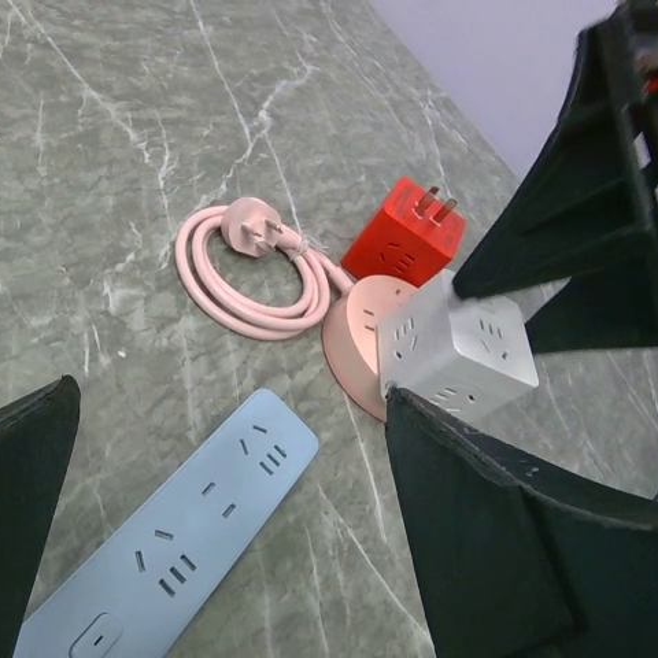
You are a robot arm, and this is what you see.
Question: Suppose scene points in front of the lens get negative z values. Which object's z is the maximum of the two, the light blue power strip or the plug?
Answer: the light blue power strip

Question: In a depth map from this camera where larger values mean farther, would the plug have a larger value than the light blue power strip?
Answer: yes

Question: From the camera's view, which side of the plug should you push, right or left, to slide it away from the light blue power strip?
Answer: left

Question: Moving a pointer rightward across the image, is the light blue power strip reached after the plug?
Answer: no

Question: If paint floods the photo upward from the bottom, does the pink round socket stay clear of it longer than the plug?
Answer: no

